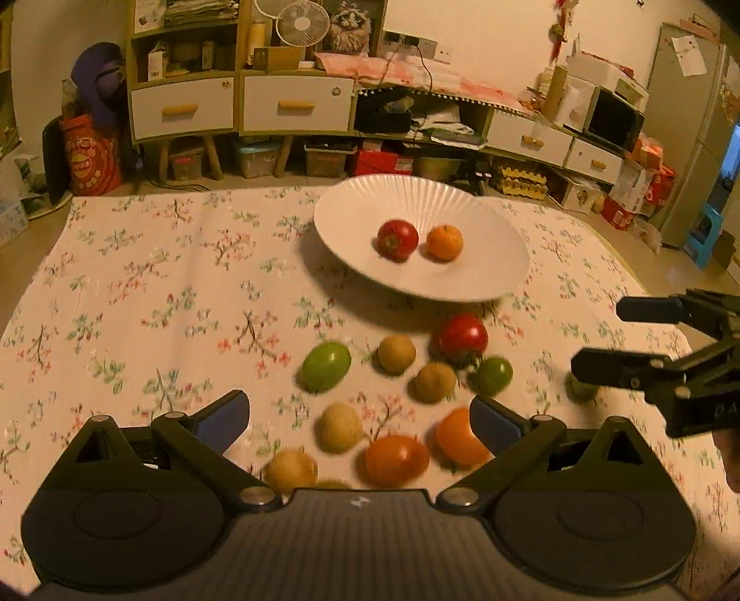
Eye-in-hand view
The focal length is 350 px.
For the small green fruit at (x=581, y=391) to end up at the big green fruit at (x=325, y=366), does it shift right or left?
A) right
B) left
B) left
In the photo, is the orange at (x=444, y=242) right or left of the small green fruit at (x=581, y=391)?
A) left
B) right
A) left
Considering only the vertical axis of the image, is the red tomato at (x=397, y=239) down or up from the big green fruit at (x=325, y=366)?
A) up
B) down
A) up
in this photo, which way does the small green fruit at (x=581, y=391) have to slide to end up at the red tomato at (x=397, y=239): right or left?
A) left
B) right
A) left
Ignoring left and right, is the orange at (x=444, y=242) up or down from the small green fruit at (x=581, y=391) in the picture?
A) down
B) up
B) up
